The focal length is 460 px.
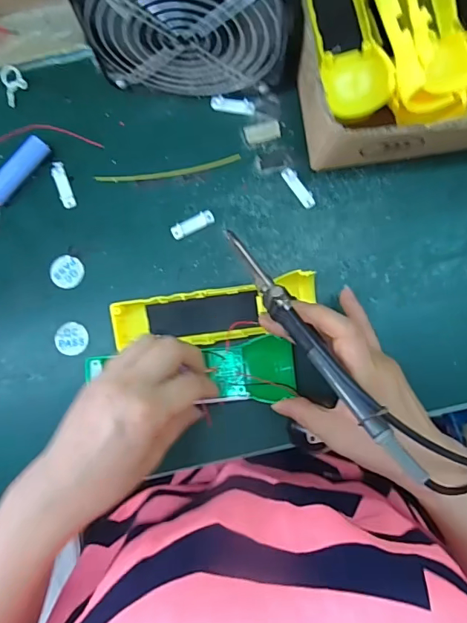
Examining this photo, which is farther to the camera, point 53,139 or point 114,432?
point 53,139

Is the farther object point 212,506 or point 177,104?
point 177,104

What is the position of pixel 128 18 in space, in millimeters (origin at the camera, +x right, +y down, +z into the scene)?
(-73, -204, 308)

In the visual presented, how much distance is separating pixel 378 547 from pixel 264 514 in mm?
62

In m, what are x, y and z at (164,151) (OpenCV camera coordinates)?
(-0.061, -0.142, 0.399)

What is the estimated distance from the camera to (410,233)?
38.7 centimetres

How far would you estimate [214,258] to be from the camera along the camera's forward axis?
0.386 m

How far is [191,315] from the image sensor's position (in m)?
0.419

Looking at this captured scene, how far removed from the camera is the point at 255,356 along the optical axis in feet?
1.221

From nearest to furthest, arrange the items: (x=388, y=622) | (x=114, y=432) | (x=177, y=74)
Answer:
(x=388, y=622) < (x=114, y=432) < (x=177, y=74)

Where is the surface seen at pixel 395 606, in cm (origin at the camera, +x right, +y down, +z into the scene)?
(7.1, 12.9, 20.8)

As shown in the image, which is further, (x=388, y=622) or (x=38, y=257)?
(x=38, y=257)

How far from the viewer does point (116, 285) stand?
15.28 inches

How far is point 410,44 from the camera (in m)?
0.312

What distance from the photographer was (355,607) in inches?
8.18

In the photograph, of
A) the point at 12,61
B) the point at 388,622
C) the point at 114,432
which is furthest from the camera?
the point at 12,61

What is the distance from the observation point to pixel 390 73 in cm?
32.2

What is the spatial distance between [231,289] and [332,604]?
219mm

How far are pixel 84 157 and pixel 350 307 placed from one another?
0.264m

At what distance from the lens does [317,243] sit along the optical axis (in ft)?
1.270

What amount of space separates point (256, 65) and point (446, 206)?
19.6cm

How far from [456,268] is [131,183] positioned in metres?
0.286

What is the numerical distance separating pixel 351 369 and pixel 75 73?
358mm
